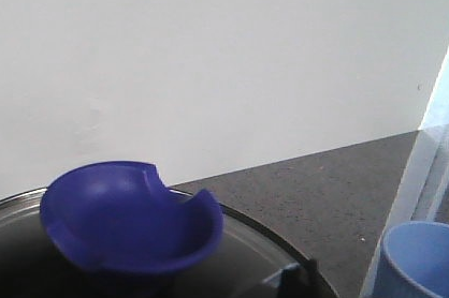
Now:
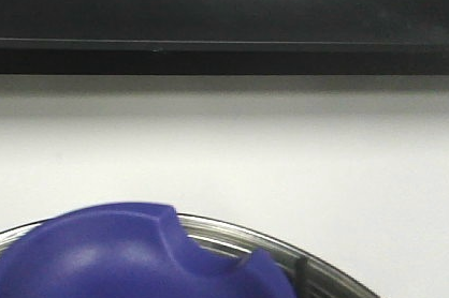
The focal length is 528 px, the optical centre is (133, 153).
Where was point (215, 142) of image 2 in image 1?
out of view
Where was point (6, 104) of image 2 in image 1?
out of view
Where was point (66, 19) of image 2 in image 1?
out of view
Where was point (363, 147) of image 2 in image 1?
out of view
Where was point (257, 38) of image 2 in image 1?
out of view
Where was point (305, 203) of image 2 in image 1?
[38, 20]
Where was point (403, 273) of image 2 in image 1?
[152, 97]
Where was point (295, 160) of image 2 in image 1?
out of view
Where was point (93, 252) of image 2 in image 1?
moved
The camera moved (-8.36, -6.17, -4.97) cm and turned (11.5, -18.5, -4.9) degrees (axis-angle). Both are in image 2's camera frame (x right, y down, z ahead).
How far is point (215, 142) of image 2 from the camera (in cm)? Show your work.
Match in image 1: out of view, so can't triangulate
Depth ≈ 43.4 cm
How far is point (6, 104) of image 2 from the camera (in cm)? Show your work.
Match in image 1: out of view, so can't triangulate
Depth ≈ 39.4 cm
